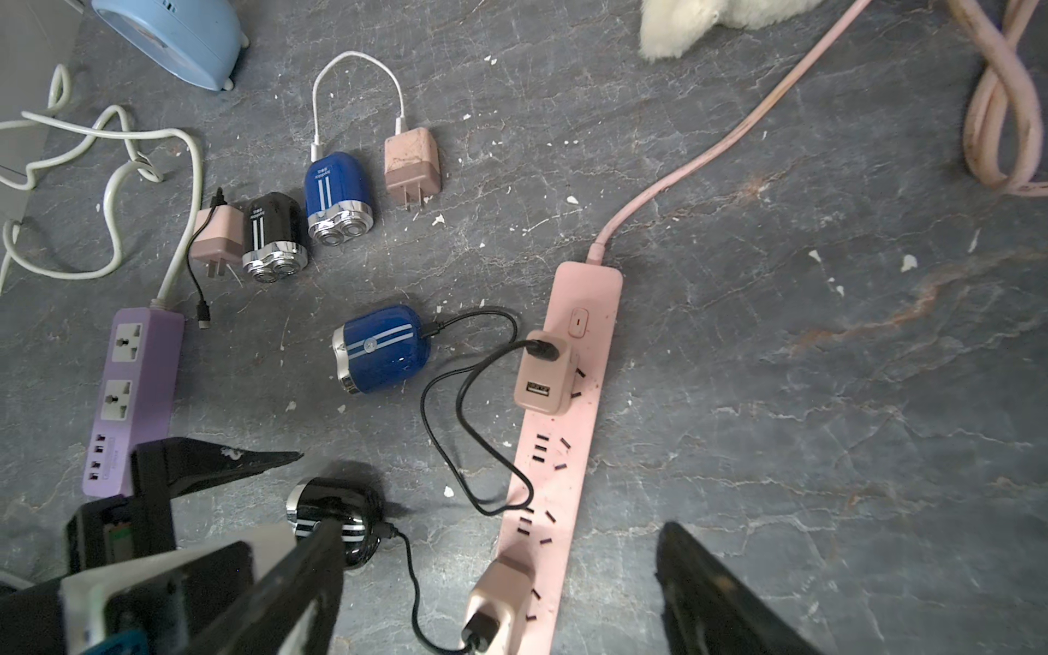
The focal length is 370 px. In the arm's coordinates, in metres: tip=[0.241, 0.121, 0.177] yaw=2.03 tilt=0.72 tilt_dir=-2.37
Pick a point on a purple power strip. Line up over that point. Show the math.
Purple power strip: at (132, 391)
Spot straight below the gripper: (564, 466)
Gap right in the image ≈ -0.384 m
Gap up in the image ≈ 0.044 m
Image right, in the arm's axes = (cos(yaw), sin(yaw)) = (cos(2.03), sin(2.03)) = (-0.443, 0.896)
Image up, in the arm's axes = (-sin(yaw), cos(yaw)) = (-0.896, -0.443)
Move = gap right × image right + gap up × image up = -0.384 × (-0.443, 0.896) + 0.044 × (-0.896, -0.443) = (0.131, -0.364) m
Target = tip + move = (0.241, 0.121) + (0.131, -0.364) = (0.372, -0.243) m
Length of the move = √(0.131² + (-0.364)²) = 0.387 m
Lined up before the move (within 0.02 m)? 0.387 ≥ 0.02, so no
